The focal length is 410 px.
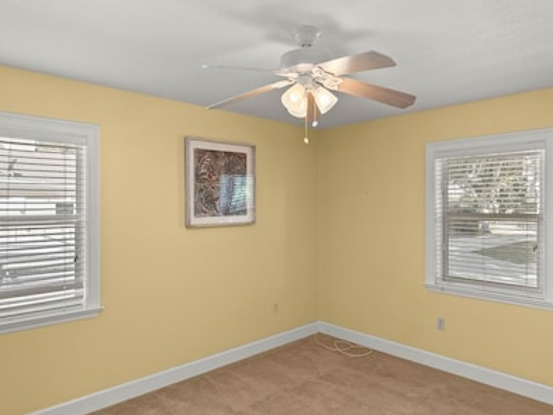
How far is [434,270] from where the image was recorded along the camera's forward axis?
3802mm

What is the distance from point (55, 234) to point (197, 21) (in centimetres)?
187

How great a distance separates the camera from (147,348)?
11.1 ft

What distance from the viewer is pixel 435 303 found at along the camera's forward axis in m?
3.78

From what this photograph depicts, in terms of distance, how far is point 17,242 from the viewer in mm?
2806

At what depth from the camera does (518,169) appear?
3.29 m

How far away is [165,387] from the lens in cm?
344

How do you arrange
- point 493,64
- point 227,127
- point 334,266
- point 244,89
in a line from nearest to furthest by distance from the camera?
1. point 493,64
2. point 244,89
3. point 227,127
4. point 334,266

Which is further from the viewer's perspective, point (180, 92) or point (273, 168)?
point (273, 168)

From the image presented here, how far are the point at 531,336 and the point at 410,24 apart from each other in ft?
8.66

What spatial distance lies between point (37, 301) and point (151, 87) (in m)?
1.75

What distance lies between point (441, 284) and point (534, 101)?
5.65 ft

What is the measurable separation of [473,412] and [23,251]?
11.1 feet

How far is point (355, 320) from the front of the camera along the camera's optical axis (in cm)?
445

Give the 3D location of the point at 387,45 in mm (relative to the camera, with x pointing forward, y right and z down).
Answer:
(2319, 630, -907)

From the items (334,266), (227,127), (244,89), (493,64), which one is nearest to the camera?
(493,64)

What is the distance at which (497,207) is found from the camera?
3420 millimetres

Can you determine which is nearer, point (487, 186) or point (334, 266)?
point (487, 186)

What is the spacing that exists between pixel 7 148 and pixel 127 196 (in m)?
0.85

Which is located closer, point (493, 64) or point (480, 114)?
point (493, 64)

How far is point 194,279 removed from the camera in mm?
3730

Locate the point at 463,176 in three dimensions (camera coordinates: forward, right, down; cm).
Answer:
(363, 168, -27)

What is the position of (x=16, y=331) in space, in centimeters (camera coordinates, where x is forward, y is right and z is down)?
(276, -173, 83)
